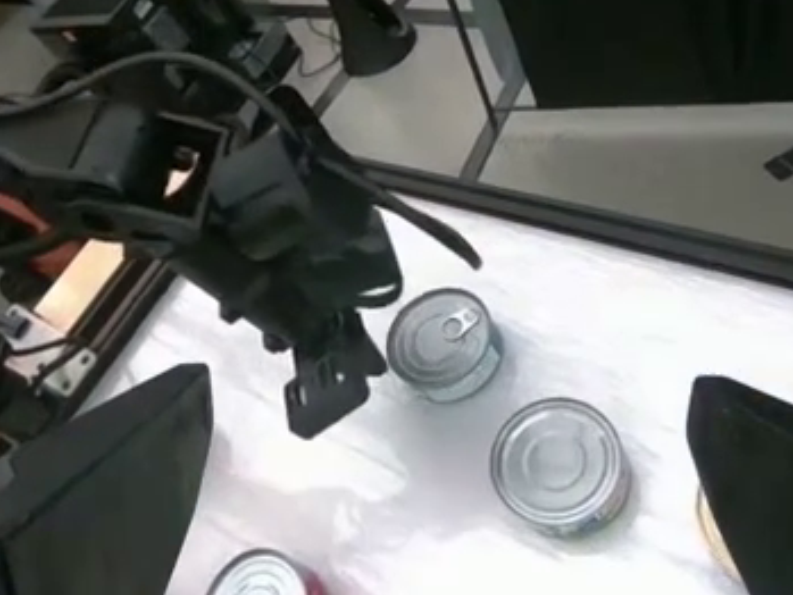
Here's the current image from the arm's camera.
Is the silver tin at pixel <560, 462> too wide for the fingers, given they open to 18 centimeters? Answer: no
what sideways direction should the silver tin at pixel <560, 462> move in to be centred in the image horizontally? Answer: left
